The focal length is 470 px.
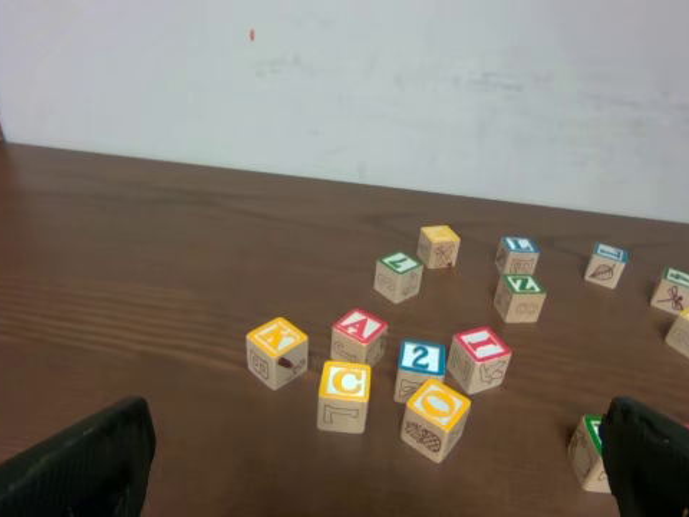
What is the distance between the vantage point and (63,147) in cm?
66.3

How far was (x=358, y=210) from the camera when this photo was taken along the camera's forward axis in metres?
0.553

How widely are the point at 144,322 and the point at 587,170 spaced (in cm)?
53.2

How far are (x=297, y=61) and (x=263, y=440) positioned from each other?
1.446ft

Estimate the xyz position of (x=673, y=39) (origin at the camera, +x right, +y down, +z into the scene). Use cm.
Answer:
(36.4, -24.2, 48.9)

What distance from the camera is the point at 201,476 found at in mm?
258

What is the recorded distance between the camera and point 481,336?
1.061 feet

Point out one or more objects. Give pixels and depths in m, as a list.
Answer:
- pale wall [412, 86]: 0.553 m

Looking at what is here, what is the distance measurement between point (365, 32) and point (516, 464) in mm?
468

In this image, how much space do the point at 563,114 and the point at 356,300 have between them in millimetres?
358

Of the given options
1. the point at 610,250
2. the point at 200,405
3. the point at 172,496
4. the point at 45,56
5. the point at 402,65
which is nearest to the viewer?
the point at 172,496

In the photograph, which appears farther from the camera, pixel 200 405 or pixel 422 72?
pixel 422 72

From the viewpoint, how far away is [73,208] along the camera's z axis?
51.1 centimetres

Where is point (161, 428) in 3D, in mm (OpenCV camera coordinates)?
(-108, 101, 283)

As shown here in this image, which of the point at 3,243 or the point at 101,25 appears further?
the point at 101,25

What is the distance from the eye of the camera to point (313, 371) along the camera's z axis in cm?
32.9

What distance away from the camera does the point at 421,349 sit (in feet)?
1.014

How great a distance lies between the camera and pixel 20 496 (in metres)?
0.064
